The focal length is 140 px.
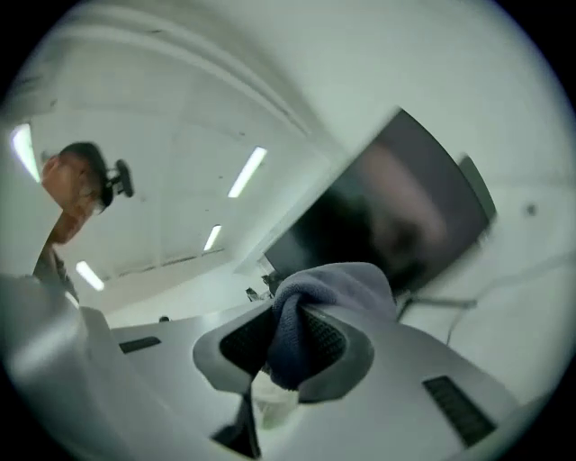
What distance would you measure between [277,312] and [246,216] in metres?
4.232

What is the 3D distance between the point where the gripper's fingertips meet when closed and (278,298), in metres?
0.011

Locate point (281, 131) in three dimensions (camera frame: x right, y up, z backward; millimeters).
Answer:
(-144, 2151, -2498)

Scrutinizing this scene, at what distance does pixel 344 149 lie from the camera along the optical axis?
2.565 metres

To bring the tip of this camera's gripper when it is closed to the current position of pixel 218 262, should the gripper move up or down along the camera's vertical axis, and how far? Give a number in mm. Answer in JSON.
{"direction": "down", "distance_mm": 1117}

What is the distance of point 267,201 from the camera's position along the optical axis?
3.561 metres

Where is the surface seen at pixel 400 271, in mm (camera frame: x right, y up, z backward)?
(283, -99, -280)

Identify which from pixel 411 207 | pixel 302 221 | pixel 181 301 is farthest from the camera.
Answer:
pixel 181 301

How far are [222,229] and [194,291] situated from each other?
2.240 m

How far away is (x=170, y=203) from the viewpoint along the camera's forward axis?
7.117 feet

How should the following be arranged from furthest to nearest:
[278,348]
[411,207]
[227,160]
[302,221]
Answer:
[227,160]
[302,221]
[411,207]
[278,348]

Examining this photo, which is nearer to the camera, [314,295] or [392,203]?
[314,295]

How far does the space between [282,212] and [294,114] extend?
2172 mm

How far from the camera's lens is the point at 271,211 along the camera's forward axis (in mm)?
3603

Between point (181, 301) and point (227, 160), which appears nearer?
point (227, 160)

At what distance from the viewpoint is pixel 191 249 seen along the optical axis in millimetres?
3906

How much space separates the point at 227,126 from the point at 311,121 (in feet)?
5.635

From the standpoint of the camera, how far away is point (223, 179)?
2.701 meters

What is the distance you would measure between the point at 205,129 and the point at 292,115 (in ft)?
4.665

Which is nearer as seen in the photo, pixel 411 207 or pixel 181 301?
pixel 411 207

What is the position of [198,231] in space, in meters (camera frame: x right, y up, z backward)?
(-2.571, 0.012, -3.500)

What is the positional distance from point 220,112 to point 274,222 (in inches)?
106.32

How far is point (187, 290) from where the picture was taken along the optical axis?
354.5 cm

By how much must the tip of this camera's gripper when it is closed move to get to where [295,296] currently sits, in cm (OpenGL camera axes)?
(1.3, 0.5, 1.1)

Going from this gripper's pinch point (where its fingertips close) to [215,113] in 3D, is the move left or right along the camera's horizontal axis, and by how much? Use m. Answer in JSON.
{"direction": "left", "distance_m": 1.060}

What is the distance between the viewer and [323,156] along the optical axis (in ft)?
8.733

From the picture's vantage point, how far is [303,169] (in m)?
2.952
